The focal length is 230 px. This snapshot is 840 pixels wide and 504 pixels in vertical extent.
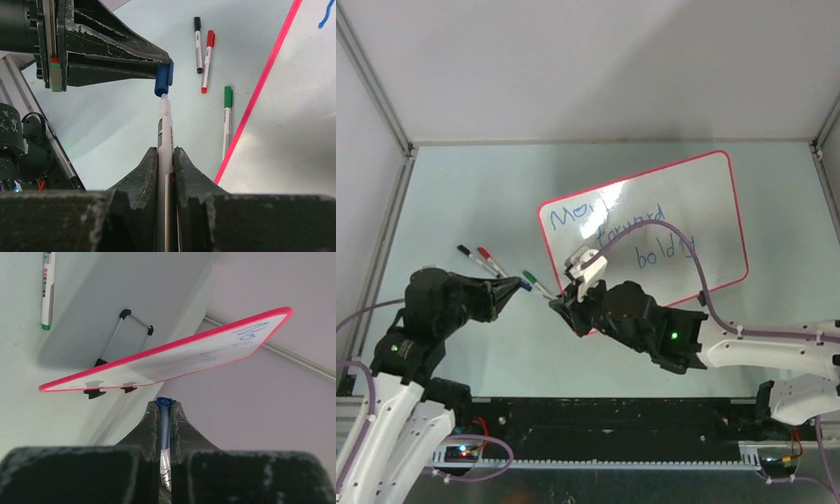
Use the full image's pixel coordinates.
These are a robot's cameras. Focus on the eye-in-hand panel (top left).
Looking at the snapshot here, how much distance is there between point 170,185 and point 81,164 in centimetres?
30.8

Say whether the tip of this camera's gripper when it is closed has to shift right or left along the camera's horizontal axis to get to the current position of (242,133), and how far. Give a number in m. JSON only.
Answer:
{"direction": "right", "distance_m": 0.078}

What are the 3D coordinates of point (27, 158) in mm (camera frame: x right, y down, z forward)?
(-203, 47, 323)

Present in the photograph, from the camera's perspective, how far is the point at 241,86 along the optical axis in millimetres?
387

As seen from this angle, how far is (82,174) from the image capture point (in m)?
0.37

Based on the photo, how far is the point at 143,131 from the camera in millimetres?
381

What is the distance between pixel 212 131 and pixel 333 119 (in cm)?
18.2

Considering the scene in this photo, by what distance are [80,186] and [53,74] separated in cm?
23.5

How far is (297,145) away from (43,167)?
0.35 meters

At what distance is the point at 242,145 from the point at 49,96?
0.39 meters

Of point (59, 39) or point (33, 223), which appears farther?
point (59, 39)

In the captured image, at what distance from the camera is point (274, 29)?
42.9 cm

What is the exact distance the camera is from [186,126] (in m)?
0.37

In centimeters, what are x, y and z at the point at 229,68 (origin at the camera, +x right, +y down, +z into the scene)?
(11.1, -10.4, 40.7)

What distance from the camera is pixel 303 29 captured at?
0.601ft

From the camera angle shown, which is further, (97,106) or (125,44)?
(97,106)

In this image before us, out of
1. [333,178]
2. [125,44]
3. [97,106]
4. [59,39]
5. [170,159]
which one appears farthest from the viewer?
[97,106]

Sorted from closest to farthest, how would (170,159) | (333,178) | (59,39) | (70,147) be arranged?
1. (170,159)
2. (59,39)
3. (333,178)
4. (70,147)

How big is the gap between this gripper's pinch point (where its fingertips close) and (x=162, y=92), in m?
0.06

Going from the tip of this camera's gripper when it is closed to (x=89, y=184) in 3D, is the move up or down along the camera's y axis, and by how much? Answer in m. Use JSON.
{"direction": "down", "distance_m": 0.076}

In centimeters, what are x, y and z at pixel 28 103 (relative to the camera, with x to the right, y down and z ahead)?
(-28.1, -4.6, 45.0)

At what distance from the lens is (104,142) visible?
385 mm

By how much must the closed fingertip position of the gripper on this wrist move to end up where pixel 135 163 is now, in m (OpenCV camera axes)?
(-0.052, 0.041, 0.210)

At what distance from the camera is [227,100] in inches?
14.59

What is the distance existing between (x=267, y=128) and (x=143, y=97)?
0.800 feet

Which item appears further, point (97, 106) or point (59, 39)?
point (97, 106)

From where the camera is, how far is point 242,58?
1.353ft
